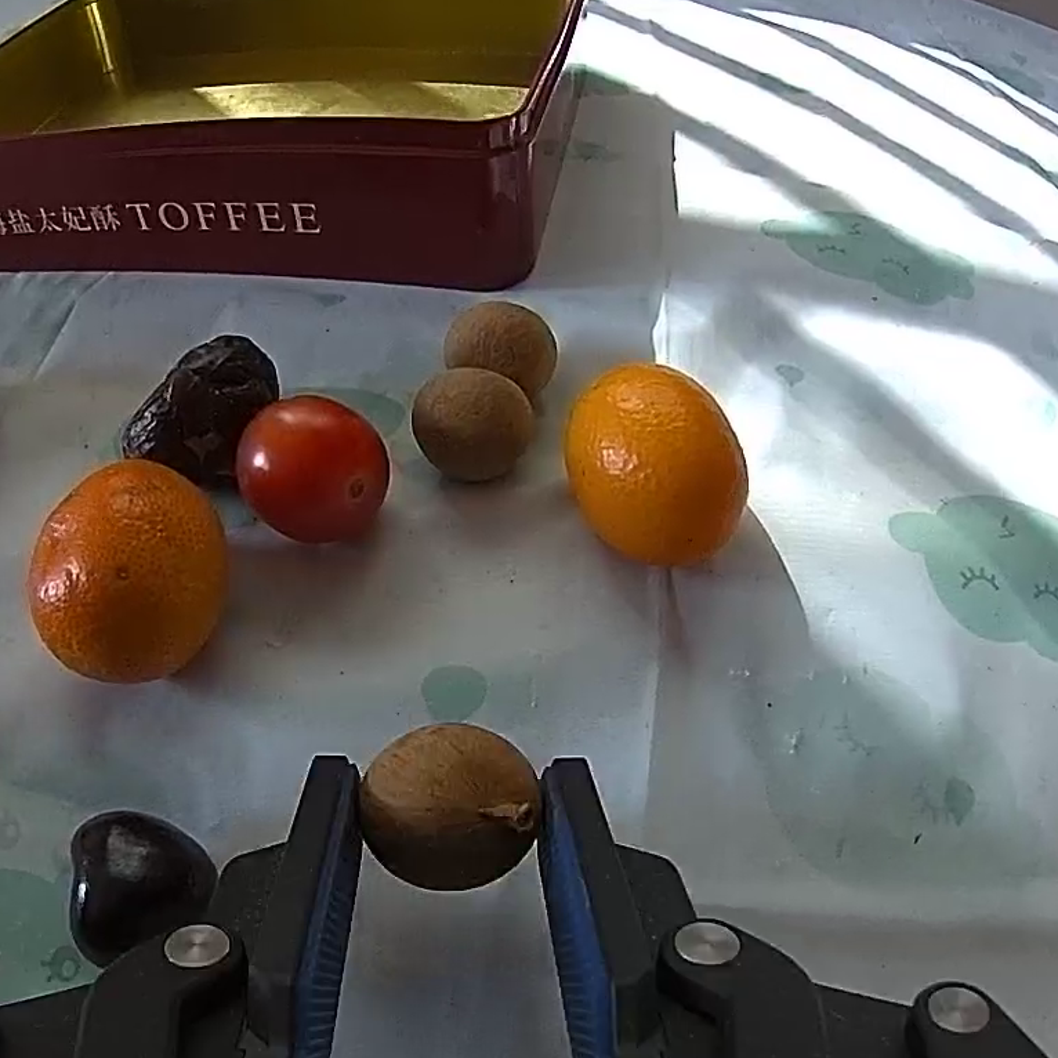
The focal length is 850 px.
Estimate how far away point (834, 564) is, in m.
0.168
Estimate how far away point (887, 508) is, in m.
0.176
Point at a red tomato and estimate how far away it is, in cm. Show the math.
Location: (308, 460)
Opposite edges: (243, 434), (381, 504)
Apparent size = √((381 − 243)² + (504 − 434)²) = 155 px
True size ≈ 3.1 cm
Distance from the camera = focal length × true size ÷ apparent size = 850 × 3.1 ÷ 155 = 17.0 cm
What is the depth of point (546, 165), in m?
0.224
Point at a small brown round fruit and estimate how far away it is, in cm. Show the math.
Location: (453, 797)
Opposite edges: (449, 724), (449, 890)
Apparent size = 890 − 724 = 166 px
True size ≈ 2.3 cm
Distance from the camera = focal length × true size ÷ apparent size = 850 × 2.3 ÷ 166 = 11.8 cm
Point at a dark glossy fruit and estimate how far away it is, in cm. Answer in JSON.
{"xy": [147, 879], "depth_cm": 12.0}
